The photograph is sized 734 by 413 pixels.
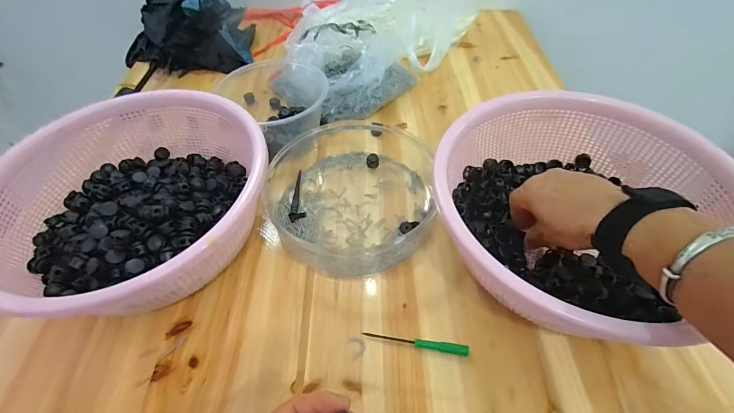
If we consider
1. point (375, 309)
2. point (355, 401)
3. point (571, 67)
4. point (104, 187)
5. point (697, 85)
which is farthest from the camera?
point (571, 67)

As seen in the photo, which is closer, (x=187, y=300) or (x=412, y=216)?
(x=187, y=300)

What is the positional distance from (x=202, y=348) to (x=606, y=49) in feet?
6.87

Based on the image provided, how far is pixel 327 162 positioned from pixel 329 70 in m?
0.21

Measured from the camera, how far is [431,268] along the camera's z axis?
39.5 cm

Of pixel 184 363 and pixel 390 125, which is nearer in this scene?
pixel 184 363

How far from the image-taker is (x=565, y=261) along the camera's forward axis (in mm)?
381

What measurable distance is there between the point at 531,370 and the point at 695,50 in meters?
1.85

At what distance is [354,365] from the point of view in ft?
1.10

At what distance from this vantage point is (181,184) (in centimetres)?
42.0

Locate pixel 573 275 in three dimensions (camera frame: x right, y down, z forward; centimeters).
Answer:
(20.6, 6.8, 36.6)

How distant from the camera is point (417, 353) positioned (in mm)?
339

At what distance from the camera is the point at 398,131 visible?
54.2 centimetres

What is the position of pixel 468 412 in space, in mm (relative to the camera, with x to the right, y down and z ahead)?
(86, 173, 308)

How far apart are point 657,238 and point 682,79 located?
6.136ft

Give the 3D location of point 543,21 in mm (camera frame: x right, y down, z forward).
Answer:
(883, -925, 1836)

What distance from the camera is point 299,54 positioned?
0.57 metres

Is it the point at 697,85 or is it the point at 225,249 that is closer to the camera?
the point at 225,249

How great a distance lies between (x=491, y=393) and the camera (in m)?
0.32

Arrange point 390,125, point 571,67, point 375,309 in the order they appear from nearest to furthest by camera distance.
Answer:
point 375,309, point 390,125, point 571,67

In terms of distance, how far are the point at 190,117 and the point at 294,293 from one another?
35.4 cm

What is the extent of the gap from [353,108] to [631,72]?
69.80 inches

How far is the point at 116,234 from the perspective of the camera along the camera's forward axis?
347mm
